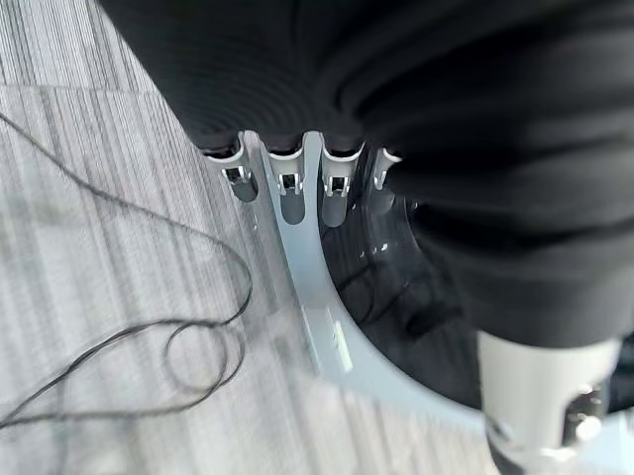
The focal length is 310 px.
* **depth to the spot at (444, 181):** 6.4 centimetres
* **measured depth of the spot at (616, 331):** 8.3 centimetres
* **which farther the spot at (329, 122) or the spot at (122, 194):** the spot at (122, 194)
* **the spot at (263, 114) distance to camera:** 8.5 centimetres
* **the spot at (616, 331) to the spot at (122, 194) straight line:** 64.1 centimetres
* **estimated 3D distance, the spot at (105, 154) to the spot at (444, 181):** 63.7 centimetres
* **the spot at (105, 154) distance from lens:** 53.5 centimetres
